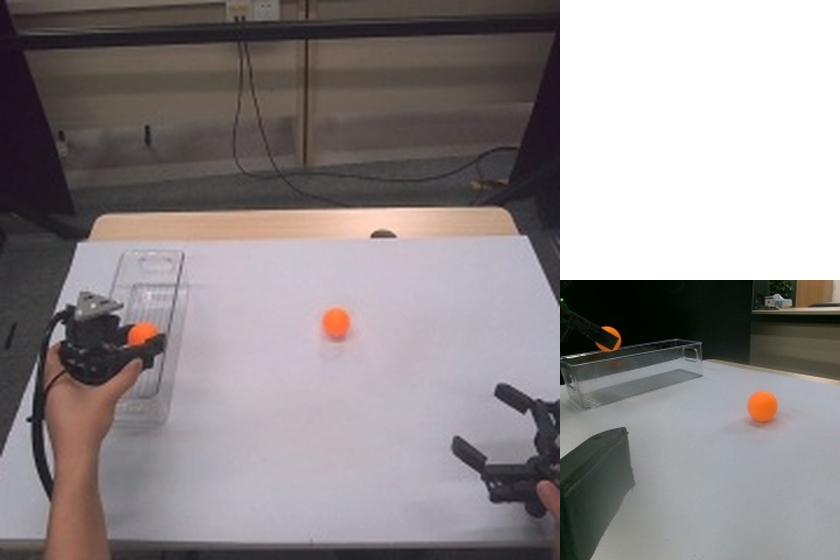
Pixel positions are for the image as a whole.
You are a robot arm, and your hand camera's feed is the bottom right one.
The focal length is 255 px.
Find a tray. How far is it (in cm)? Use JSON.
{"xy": [631, 375], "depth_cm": 43.7}
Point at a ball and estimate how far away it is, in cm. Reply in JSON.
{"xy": [762, 407], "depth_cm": 31.7}
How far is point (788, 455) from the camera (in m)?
0.263
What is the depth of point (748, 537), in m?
0.175
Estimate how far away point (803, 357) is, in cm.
169.6
